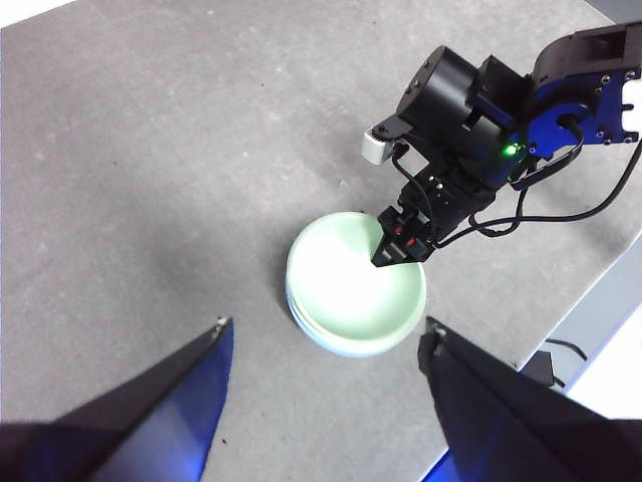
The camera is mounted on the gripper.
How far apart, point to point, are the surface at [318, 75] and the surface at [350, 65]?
57 millimetres.
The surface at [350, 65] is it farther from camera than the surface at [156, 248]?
Yep.
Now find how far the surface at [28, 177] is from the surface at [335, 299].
394 millimetres.
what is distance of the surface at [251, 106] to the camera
637 millimetres.
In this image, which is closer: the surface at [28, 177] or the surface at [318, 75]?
The surface at [28, 177].
